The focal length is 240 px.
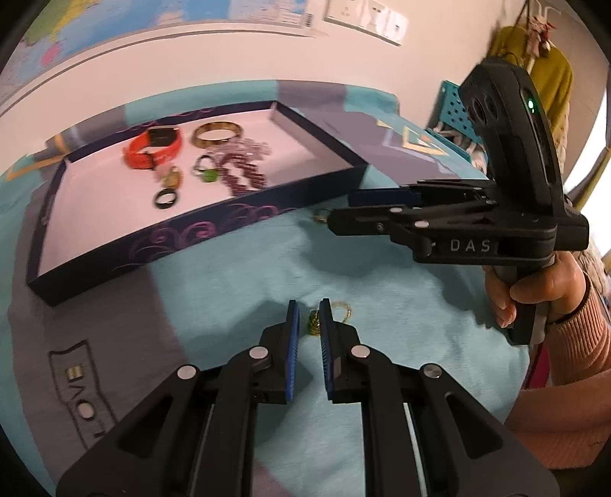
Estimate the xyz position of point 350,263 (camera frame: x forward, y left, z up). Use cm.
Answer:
(16.7, -3.1, -1.2)

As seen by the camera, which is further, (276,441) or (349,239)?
(349,239)

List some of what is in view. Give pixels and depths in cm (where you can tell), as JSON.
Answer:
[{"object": "gold-and-green ring", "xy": [315, 321]}, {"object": "teal blanket", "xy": [236, 275], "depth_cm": 14.4}]

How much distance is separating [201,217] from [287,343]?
0.10 metres

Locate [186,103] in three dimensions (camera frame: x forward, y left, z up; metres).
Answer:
(0.267, 0.179, 0.213)

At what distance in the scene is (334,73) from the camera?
1.291 feet

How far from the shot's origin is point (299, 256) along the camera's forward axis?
0.533 feet

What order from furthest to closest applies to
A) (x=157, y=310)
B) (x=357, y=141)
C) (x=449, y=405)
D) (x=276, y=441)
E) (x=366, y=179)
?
(x=357, y=141), (x=366, y=179), (x=157, y=310), (x=276, y=441), (x=449, y=405)

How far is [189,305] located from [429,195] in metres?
0.19

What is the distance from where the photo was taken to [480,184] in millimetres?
143

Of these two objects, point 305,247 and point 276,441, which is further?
point 305,247

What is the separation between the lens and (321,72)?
377 mm

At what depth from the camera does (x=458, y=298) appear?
163 millimetres

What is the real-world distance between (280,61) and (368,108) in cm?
25.6

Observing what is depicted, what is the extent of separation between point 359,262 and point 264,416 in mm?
121

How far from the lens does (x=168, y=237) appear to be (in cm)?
13.0

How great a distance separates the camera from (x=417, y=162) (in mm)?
307

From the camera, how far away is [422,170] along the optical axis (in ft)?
0.96
